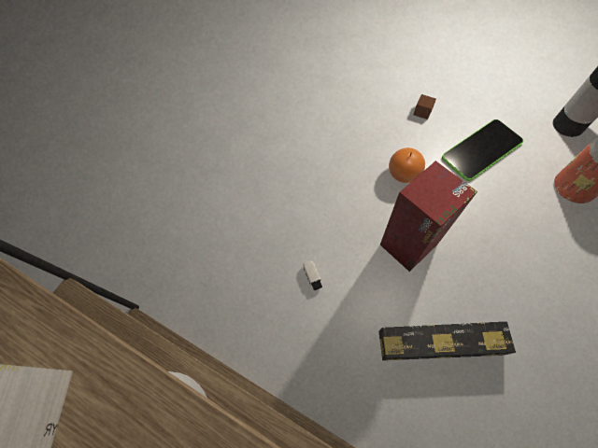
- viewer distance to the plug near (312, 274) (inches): 24.5
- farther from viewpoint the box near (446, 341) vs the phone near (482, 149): phone
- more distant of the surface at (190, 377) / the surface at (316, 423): surface at (316, 423)
